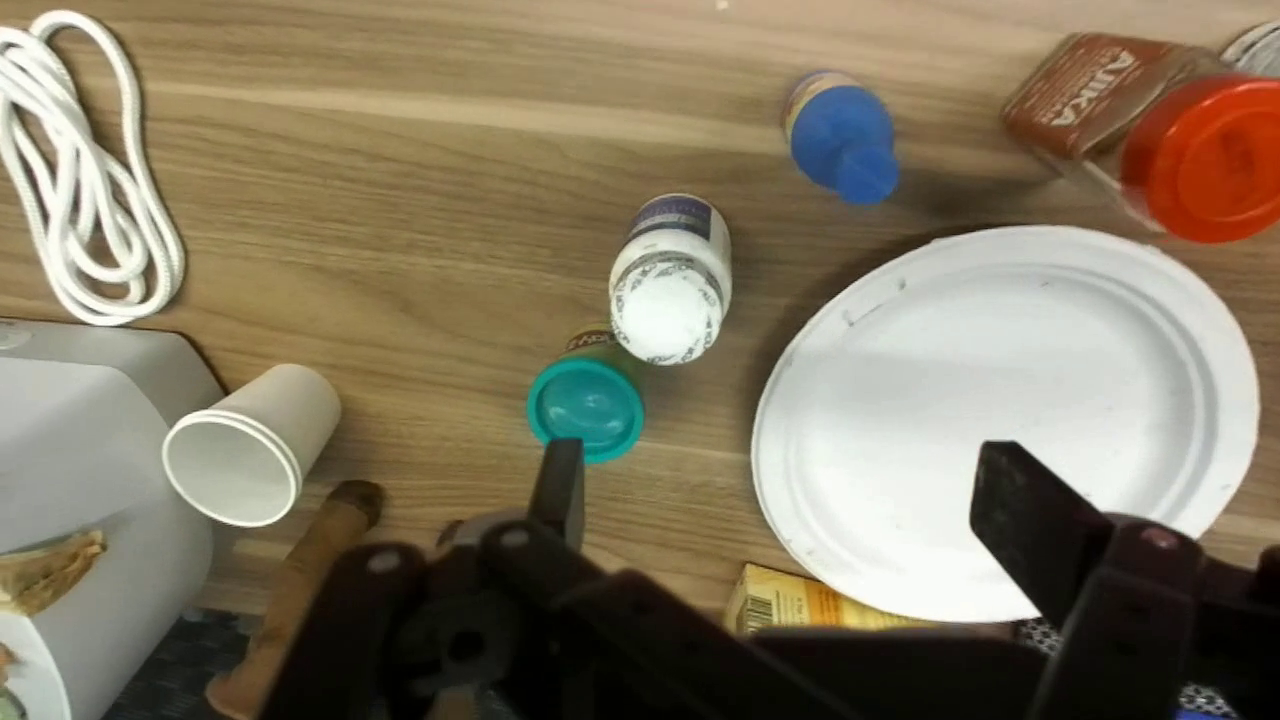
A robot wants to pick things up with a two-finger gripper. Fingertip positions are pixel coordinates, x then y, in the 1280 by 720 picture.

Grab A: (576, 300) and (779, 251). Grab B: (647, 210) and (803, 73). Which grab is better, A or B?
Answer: A

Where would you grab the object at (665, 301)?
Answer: [[589, 262], [758, 294]]

